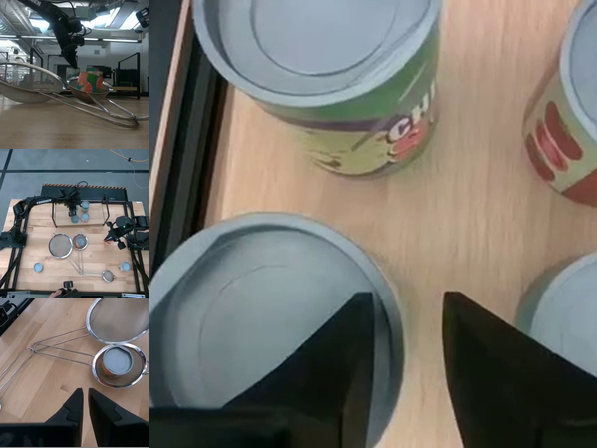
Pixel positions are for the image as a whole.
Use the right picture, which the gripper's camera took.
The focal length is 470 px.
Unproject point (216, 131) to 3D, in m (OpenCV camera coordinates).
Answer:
(-0.070, -0.041, 0.210)

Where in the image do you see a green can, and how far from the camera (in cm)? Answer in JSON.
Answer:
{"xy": [322, 55], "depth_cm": 11.6}

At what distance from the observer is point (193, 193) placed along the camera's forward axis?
0.689 feet

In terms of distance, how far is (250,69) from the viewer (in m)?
0.119

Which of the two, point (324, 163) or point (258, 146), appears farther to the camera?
point (258, 146)

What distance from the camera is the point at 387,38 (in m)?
0.114

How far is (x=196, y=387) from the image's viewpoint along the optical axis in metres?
0.116

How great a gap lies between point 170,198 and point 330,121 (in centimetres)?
12.3

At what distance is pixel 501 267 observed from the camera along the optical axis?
0.604ft

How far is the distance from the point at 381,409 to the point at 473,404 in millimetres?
29

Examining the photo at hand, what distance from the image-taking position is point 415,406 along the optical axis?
18.0cm

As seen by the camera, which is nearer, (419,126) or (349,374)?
(349,374)

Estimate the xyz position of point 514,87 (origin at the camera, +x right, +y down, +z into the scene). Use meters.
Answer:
(0.057, -0.055, 0.193)

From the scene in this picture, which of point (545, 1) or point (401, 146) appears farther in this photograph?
point (545, 1)

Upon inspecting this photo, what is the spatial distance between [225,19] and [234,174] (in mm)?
92

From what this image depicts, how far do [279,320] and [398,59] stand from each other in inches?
2.71

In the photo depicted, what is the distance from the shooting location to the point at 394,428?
18.0cm

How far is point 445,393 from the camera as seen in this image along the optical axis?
18.0 cm
